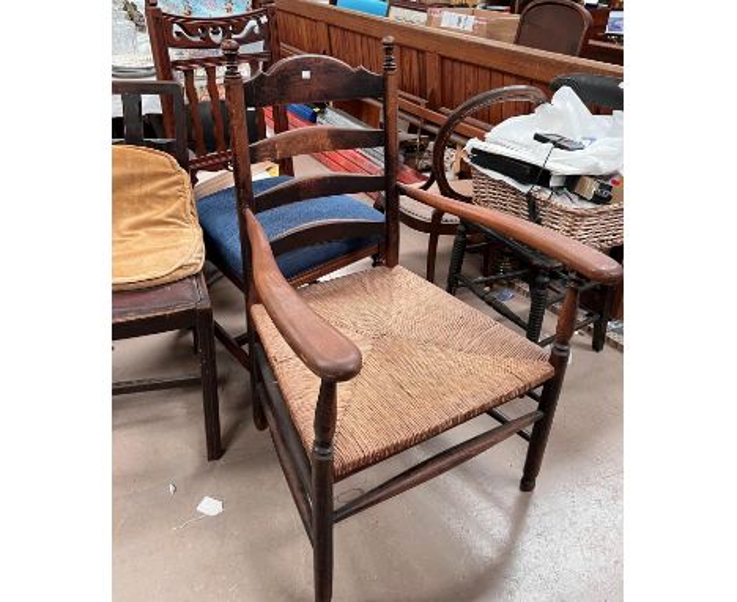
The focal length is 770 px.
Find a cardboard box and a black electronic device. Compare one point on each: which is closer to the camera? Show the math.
Cardboard box: pixel (476, 22), depth ≈ 327.4 cm
Black electronic device: pixel (511, 167), depth ≈ 219.9 cm
Comparison: 219.9 < 327.4
Closer: black electronic device
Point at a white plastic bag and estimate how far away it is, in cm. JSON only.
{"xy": [561, 125], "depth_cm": 225.3}
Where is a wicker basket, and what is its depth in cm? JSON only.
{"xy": [553, 211], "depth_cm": 213.3}
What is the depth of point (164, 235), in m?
2.046
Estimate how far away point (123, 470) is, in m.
2.051
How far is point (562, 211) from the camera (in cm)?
210.6
